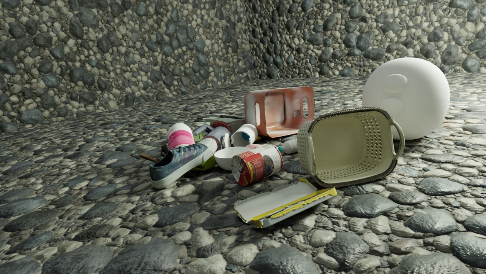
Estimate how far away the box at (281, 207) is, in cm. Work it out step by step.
Edges: (244, 222), (335, 188)
Actual span ≈ 21.3 cm
Span in the image = √((335 - 244)² + (222 - 188)²) = 97 px
Focal length ≈ 350 px
Depth = focal length · actual span / span in the image = 350 · 21.3 / 97 = 76.9 cm
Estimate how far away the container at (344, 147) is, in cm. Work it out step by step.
Edges: (297, 145), (404, 145)
Actual span ≈ 27.4 cm
Span in the image = 404 - 297 = 107 px
Depth = focal length · actual span / span in the image = 350 · 27.4 / 107 = 89.6 cm
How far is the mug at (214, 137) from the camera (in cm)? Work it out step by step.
Edges: (193, 134), (231, 134)
Actual span ≈ 13.8 cm
Span in the image = 231 - 193 = 38 px
Depth = focal length · actual span / span in the image = 350 · 13.8 / 38 = 127.1 cm
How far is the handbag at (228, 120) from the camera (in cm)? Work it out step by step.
Edges: (202, 119), (244, 123)
Actual span ≈ 18.0 cm
Span in the image = √((244 - 202)² + (123 - 119)²) = 42 px
Depth = focal length · actual span / span in the image = 350 · 18.0 / 42 = 150.0 cm
